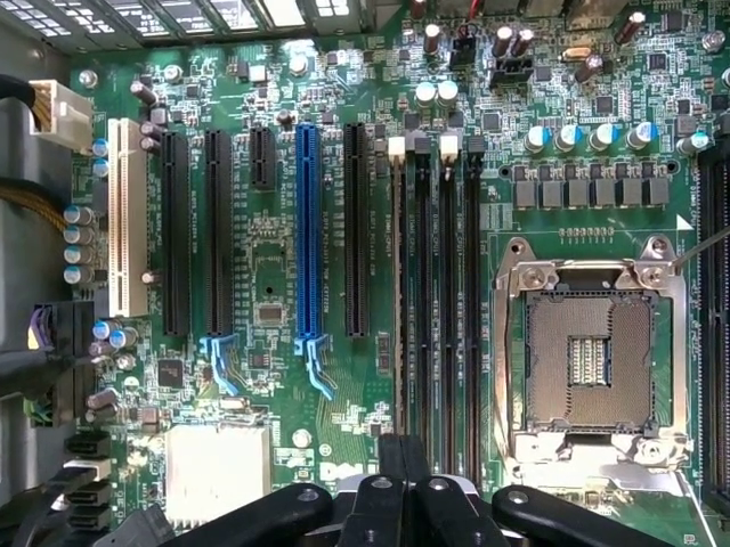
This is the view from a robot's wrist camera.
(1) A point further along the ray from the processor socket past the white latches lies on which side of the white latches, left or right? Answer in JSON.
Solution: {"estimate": "left"}
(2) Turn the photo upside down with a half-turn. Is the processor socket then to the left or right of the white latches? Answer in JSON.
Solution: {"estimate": "left"}
